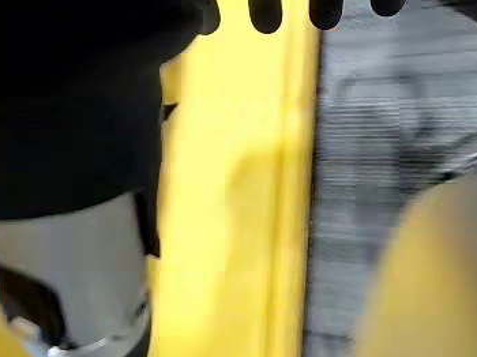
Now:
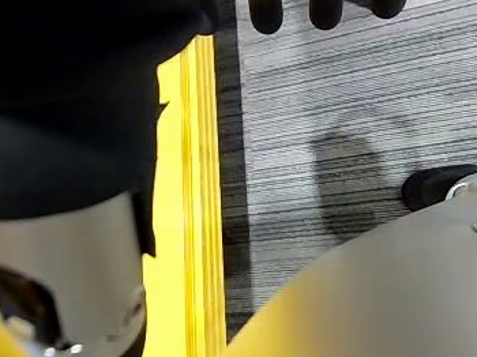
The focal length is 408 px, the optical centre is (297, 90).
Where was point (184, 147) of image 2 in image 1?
[287, 165]
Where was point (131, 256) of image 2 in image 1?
on the gripper
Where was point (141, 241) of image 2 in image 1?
on the gripper
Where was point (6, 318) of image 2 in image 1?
on the gripper
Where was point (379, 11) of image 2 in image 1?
on the gripper
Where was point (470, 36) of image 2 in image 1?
out of view
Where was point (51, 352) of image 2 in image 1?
on the gripper
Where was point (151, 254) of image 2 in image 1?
on the gripper
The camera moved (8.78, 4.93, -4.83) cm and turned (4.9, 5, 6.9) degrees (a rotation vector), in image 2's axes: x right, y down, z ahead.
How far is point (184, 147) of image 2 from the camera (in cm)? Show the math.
Match in image 1: (287, 165)
Lens distortion: small
With the camera's turn undone = (287, 165) rotated by (-4.9, -5, -6.9) degrees = (262, 205)
Shift in x = 262 − 184 = 78 px
Pixels from centre = 262 − 297 = -35 px
Depth = (focal length × move right − pixels from centre × move ahead) ÷ shift = (408 × 8.78 − (-35) × (-4.83)) ÷ 78 = (3582.24 − 169.05) ÷ 78 = 3413.19 ÷ 78 = 43.8 cm
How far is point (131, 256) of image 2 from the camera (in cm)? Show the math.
Match in image 1: it moves with the camera, so can't triangulate
Depth by eye ≈ 6.1 cm
